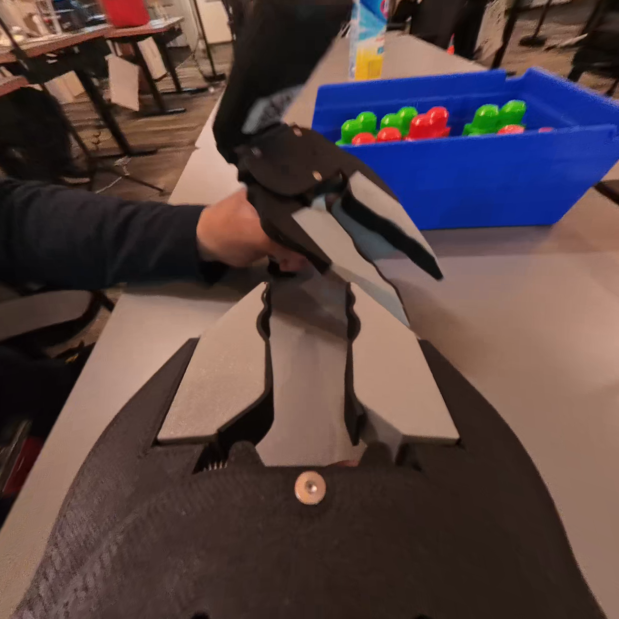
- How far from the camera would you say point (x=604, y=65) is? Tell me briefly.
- 182.0 centimetres.
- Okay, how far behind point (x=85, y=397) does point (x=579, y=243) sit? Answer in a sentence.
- Point (x=579, y=243) is 6.6 centimetres farther back.
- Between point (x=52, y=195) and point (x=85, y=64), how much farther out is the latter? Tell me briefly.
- Approximately 145.5 centimetres.
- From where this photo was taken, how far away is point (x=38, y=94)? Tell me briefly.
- Roughly 133.7 centimetres.
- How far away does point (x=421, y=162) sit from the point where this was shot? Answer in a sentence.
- Point (x=421, y=162) sits about 23.8 centimetres away.
